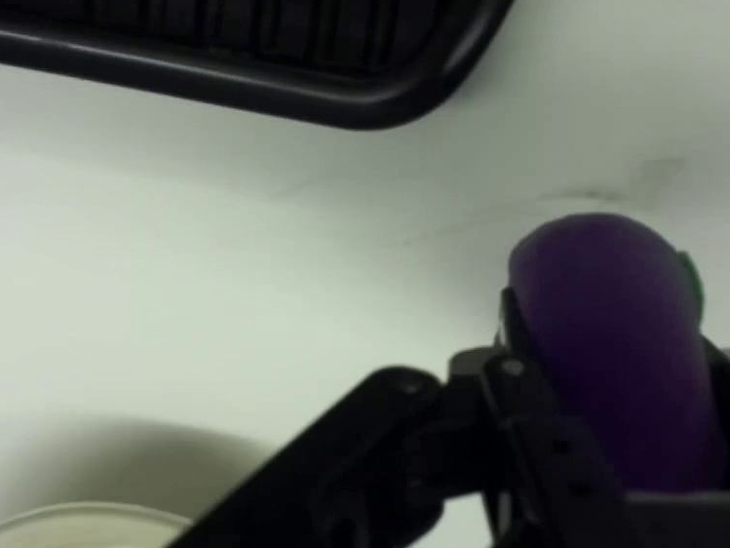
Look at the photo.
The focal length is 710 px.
Looking at this photo, what's the depth of pixel [341, 256]?
237 millimetres
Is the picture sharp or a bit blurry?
The picture is a bit blurry.
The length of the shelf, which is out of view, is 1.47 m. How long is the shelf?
The shelf is 1.47 m long.
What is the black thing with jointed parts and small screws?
It is part of a robot gripper.
What's the distance to the purple plushie at [618, 315] from the camera position?
143 millimetres
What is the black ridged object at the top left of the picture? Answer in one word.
Tray
